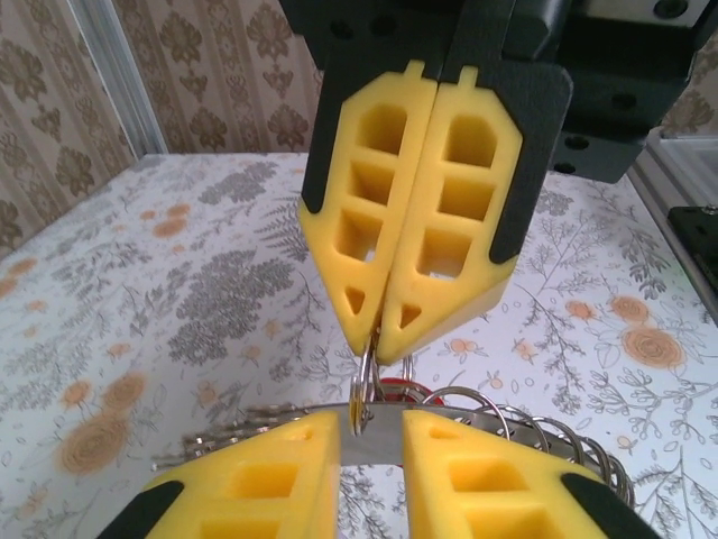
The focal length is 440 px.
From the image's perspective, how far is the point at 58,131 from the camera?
23.78 inches

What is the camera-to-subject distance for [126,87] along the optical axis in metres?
0.689

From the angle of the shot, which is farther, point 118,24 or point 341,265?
point 118,24

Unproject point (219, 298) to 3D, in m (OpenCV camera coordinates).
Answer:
(-0.134, 0.026, 0.408)

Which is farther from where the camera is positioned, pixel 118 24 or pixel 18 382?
pixel 118 24

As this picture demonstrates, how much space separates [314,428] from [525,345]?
283 millimetres

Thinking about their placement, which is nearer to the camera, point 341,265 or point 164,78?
point 341,265

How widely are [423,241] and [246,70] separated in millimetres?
661

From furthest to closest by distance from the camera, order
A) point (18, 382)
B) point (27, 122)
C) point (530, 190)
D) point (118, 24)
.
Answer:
point (118, 24)
point (27, 122)
point (18, 382)
point (530, 190)

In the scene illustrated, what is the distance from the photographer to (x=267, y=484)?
7.3cm

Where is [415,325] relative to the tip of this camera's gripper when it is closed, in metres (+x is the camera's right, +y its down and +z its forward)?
(0.010, -0.022, 0.003)

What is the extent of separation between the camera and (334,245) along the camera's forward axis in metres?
0.102

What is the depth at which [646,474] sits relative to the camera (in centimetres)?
24.7

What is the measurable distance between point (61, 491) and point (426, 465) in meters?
0.305

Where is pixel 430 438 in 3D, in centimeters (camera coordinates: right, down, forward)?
(1.2, 2.9, 7.6)

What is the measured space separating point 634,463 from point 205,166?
0.626 m

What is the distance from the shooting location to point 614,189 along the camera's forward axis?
1.634 feet

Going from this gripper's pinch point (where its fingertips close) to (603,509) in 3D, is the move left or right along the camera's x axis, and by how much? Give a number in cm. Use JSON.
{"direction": "right", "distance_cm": 2.9}

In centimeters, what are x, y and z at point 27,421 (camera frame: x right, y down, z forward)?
(-24.5, 11.1, 31.6)

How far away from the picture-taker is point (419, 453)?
0.071 m

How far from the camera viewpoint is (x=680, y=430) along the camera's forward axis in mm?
266

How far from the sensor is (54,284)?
44.9cm

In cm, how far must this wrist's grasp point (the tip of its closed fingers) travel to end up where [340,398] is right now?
22.3

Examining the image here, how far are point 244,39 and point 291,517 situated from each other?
69.9 centimetres

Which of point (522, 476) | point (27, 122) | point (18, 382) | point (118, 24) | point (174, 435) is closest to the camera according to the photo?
point (522, 476)

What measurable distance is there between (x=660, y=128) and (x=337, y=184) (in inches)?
26.39

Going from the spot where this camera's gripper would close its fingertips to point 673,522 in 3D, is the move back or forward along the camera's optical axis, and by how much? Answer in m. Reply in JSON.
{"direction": "forward", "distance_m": 0.134}
